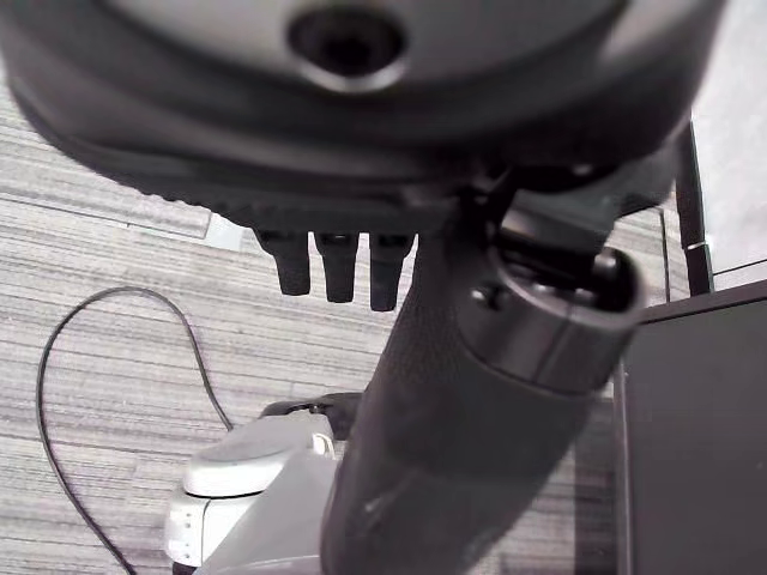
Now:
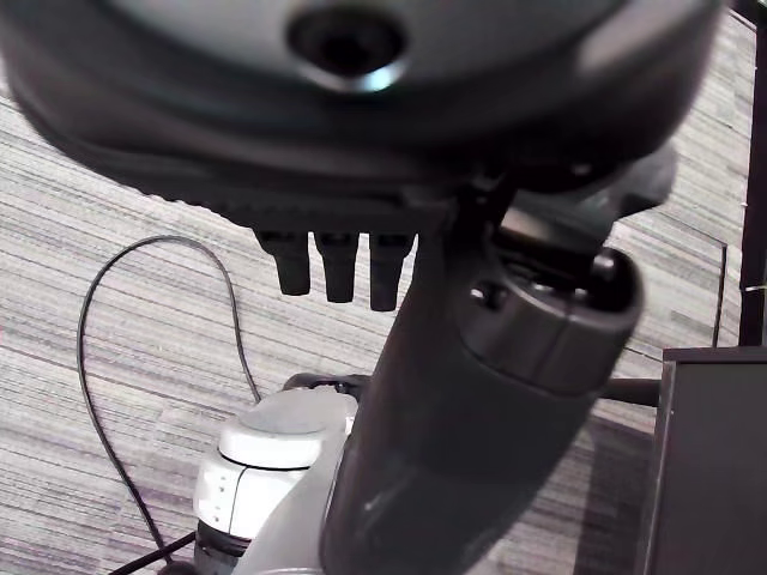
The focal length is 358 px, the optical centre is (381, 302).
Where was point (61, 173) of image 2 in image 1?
hidden
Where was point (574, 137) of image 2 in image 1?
on the gripper
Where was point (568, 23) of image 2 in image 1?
on the gripper
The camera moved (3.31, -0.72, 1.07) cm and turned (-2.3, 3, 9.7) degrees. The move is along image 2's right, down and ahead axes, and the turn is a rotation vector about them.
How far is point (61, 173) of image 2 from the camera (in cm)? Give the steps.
In image 1: hidden, so can't triangulate
Depth by eye ~ 85.6 cm
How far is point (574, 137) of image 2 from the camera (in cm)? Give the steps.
In image 1: it moves with the camera, so can't triangulate
Depth by eye ~ 4.4 cm
